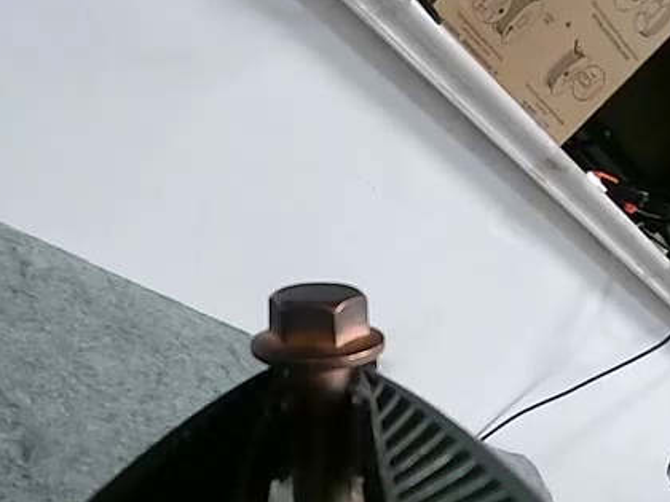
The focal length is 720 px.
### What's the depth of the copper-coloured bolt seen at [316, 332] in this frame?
Its depth is about 11cm.

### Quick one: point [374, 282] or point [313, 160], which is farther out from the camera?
My answer is point [374, 282].

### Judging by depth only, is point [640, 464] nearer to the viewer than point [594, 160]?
no

